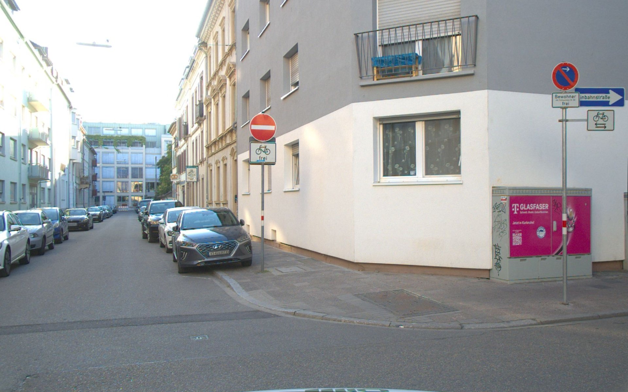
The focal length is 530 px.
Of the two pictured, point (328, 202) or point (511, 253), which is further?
point (328, 202)

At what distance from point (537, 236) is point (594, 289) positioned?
1235 mm

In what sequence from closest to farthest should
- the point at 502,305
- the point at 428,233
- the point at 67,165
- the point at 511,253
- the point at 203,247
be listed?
the point at 502,305, the point at 511,253, the point at 428,233, the point at 203,247, the point at 67,165

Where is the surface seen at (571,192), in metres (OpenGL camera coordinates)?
(4.78, 0.01, -9.99)

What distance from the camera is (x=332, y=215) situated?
488 inches

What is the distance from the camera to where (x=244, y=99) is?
73.4 feet

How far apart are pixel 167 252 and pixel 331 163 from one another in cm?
862

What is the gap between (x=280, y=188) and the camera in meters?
16.7

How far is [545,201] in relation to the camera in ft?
31.9

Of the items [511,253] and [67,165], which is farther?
[67,165]

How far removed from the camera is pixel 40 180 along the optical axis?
41.8 meters

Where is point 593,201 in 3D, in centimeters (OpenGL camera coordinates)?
(555, -17, -1069)

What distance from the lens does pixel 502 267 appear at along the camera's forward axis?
9.66 m

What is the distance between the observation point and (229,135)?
25.7 m

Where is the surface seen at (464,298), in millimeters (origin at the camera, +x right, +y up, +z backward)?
(2296, -1598, -8356)

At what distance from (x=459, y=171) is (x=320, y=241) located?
419 cm

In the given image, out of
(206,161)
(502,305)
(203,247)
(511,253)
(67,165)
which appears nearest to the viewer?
(502,305)

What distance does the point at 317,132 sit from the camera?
1329 centimetres

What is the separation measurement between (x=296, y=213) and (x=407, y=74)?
557cm

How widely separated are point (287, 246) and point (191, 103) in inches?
1170

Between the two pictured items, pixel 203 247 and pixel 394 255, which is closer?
pixel 394 255

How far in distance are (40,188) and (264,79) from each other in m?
33.8

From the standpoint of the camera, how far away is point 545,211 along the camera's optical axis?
31.9ft
